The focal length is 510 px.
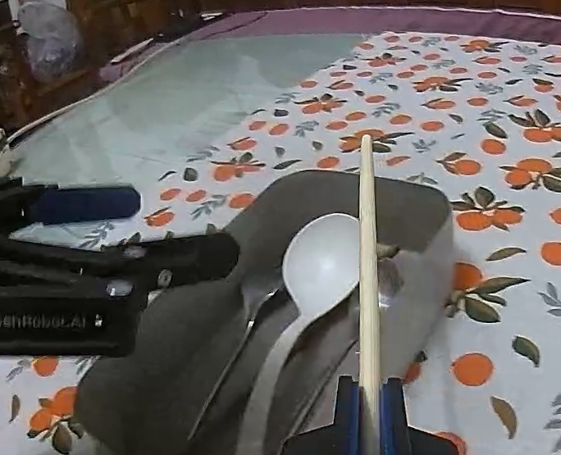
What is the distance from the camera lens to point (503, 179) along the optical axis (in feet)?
1.155

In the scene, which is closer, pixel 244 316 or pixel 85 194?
pixel 85 194

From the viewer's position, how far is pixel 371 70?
23.94 inches

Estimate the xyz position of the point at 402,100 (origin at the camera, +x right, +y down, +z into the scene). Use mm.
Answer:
(125, -136, 511)

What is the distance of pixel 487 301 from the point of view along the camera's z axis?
0.870 feet

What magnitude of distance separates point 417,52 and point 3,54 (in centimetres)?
122.9

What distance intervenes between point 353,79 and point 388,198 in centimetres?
34.2

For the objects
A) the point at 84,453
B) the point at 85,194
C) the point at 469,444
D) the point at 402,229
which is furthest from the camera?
the point at 402,229

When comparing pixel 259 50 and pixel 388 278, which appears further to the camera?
pixel 259 50

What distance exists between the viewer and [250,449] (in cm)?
22.2

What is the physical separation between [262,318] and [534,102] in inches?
13.40

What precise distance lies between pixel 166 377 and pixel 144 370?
18mm

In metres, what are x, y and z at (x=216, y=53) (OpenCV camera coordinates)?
(-0.126, -0.320, 0.895)

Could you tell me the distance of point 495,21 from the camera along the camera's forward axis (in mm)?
1027

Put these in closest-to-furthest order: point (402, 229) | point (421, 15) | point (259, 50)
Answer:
point (402, 229), point (259, 50), point (421, 15)

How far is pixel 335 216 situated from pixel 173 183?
9.21 inches

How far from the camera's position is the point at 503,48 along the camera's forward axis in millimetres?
580

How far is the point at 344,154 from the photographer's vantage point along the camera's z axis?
44.4 cm

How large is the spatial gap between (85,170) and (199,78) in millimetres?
265

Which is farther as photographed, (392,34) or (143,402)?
(392,34)

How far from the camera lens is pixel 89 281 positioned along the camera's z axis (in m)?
0.135

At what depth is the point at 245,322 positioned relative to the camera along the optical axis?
0.304 m

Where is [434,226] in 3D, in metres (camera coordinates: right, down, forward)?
(0.088, -0.001, 0.283)
